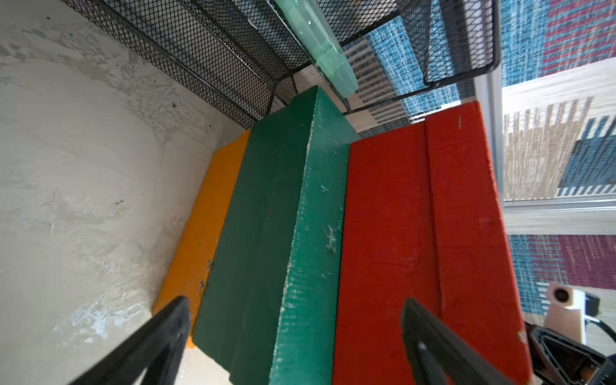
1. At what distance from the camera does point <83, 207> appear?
0.250 metres.
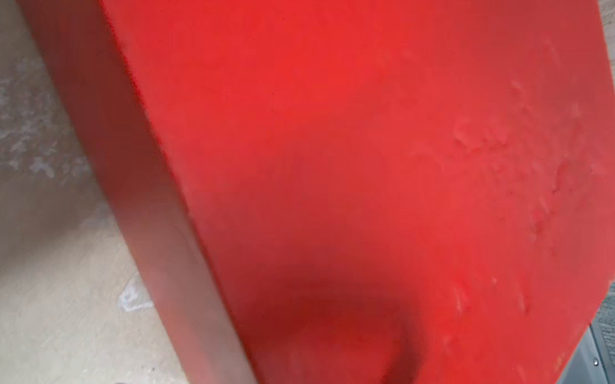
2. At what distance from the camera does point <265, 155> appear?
0.084 metres.
